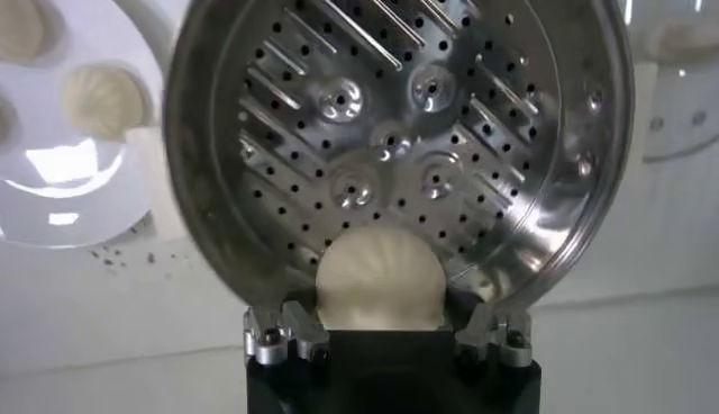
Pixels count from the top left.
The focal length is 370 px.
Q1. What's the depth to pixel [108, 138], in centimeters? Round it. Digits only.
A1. 42

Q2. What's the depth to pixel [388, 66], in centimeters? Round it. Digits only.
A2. 28

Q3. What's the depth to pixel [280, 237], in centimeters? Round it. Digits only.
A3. 32

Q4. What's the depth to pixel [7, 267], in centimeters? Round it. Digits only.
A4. 47

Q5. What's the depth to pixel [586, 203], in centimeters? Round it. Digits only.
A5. 26

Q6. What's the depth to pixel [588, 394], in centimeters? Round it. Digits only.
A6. 39

